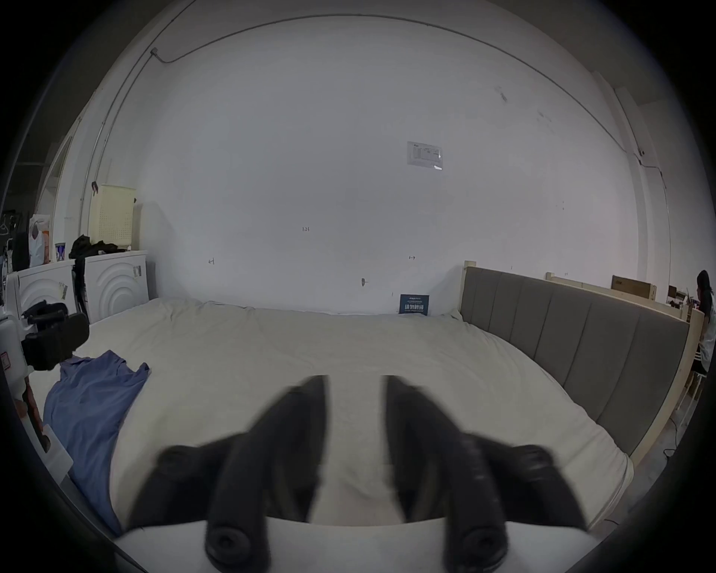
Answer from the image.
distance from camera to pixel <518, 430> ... 11.7in
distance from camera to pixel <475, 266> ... 43.4in
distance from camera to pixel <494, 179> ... 43.2in
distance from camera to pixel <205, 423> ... 11.8in
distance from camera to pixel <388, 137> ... 41.3in
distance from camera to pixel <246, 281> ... 46.1in
